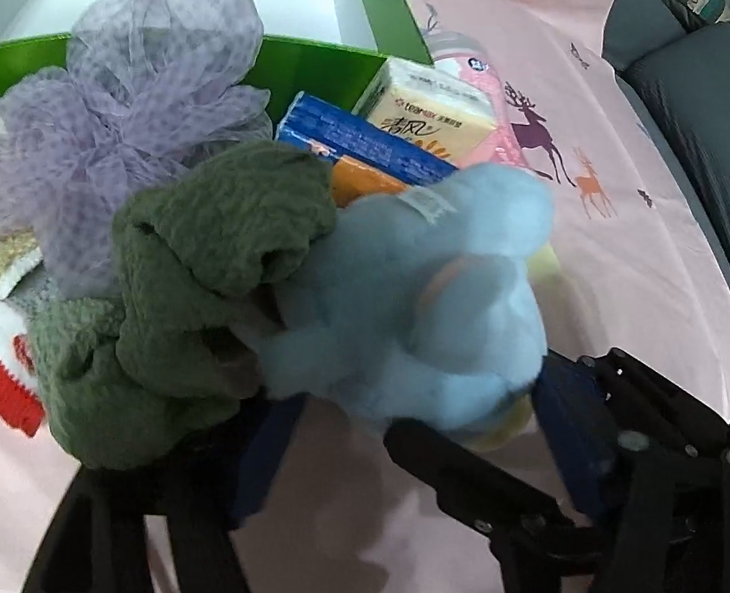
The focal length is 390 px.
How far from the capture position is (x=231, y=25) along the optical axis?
9.0cm

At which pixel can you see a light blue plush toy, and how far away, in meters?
(423, 292), 0.082 meters

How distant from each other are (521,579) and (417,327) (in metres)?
0.066

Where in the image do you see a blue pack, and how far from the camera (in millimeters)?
(359,137), 126 millimeters

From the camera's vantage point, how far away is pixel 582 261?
23.5 cm

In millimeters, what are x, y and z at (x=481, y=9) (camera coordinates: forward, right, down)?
(353, 125, -334)

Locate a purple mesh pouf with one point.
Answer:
(135, 99)

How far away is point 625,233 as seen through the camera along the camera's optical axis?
27.8cm

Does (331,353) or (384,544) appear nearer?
(331,353)

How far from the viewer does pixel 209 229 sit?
6.5cm

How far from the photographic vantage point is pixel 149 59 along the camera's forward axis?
0.281ft

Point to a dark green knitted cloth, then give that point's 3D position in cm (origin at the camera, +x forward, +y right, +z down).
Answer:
(178, 292), at (6.4, -3.3, 0.0)

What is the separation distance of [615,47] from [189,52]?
0.870 metres

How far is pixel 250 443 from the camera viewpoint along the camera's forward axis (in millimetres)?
80

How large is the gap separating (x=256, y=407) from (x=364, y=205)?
2.11 inches

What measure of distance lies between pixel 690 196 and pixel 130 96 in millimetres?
771

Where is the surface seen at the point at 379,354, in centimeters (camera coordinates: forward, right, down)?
(8.8, 0.3, 1.3)

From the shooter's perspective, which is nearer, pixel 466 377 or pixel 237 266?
pixel 237 266

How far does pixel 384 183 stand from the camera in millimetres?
127

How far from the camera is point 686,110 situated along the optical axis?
50.4cm

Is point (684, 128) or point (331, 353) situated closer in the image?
point (331, 353)
